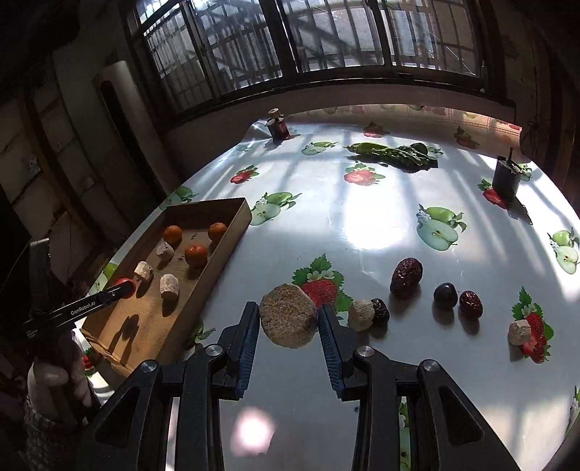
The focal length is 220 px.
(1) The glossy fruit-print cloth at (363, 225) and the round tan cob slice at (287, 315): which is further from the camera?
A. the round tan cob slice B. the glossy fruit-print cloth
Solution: B
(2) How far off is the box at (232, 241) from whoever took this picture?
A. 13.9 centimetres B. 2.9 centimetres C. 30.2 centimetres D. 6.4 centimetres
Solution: C
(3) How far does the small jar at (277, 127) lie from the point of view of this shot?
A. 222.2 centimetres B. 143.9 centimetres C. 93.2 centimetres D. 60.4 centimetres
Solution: D
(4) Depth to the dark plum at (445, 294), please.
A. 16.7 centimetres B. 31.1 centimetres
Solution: A
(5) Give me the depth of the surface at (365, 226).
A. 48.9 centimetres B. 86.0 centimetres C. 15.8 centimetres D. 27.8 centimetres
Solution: D
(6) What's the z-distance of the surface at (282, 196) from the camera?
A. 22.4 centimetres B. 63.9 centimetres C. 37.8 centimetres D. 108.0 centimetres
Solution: C
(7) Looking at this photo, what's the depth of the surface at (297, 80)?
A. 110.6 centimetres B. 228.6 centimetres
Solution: A
